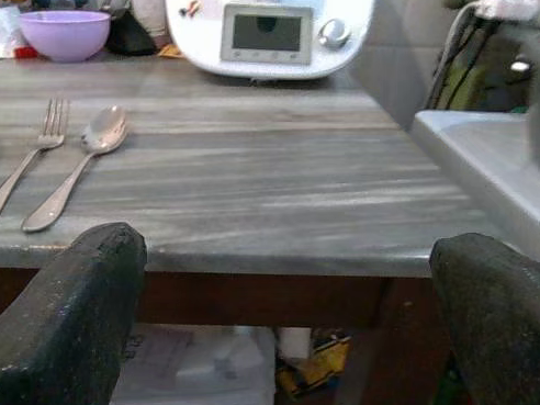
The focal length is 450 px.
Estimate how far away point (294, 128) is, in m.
0.46
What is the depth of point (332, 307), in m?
0.30
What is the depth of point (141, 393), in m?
0.72
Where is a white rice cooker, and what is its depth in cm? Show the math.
Position in the image: (257, 21)
Edge pixels: (168, 21), (369, 21)
Size in pixels = 369 - 168 = 201 px
Real size ≈ 26.8 cm
Distance = focal length × real size / size in pixels = 450 × 26.8 / 201 = 60.0 cm
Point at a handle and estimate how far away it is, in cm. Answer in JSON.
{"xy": [49, 210], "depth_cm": 30.2}
